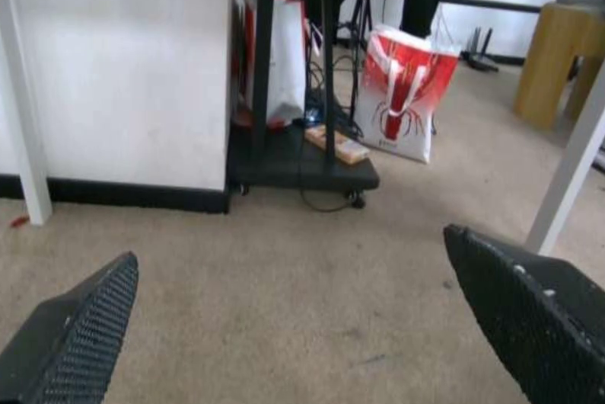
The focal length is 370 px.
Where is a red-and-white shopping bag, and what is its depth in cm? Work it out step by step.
Location: (408, 72)
Opposite edges: (361, 81), (438, 103)
Size in the image = sqrt((438 - 361)**2 + (103 - 81)**2) = 80 px
Physical size ~ 25.3 cm
Depth = focal length * physical size / size in the image = 370 * 25.3 / 80 = 117.0 cm
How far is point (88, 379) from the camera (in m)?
0.09
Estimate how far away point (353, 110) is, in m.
1.37
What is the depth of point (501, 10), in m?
2.54
